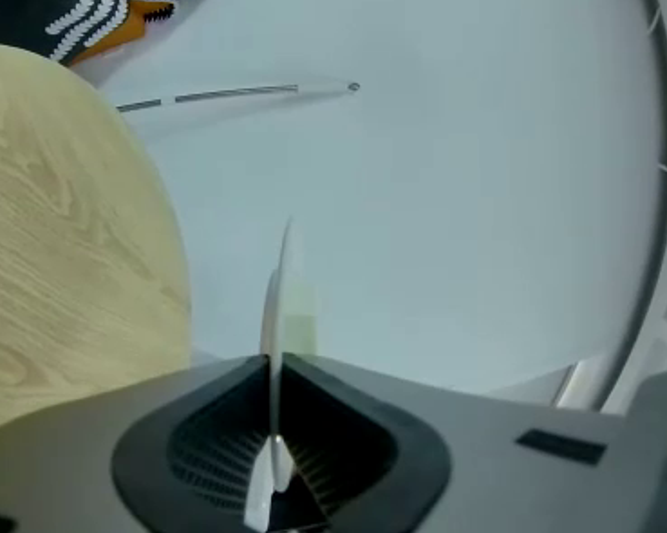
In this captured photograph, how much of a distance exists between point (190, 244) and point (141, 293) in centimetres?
49.9

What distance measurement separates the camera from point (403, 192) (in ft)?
2.59

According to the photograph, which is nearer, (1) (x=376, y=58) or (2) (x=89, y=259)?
(2) (x=89, y=259)

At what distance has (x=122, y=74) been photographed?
1.794ft

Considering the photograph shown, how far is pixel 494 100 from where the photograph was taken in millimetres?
705

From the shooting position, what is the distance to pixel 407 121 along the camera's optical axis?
711mm

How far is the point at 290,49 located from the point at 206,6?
0.29m

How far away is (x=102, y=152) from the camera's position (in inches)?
9.67

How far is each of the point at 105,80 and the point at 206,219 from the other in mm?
589

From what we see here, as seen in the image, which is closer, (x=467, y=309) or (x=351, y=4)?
(x=351, y=4)

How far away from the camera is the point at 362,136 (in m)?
0.71

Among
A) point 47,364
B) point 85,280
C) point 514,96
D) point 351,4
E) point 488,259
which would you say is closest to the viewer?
point 47,364

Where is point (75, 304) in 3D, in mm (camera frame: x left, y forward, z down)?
(265, 207, 51)

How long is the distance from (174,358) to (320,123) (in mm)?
671

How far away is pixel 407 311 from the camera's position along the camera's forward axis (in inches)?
37.37

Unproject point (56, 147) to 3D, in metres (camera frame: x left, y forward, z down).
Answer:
(0.280, 0.172, -0.117)

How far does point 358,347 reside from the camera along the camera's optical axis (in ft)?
3.26
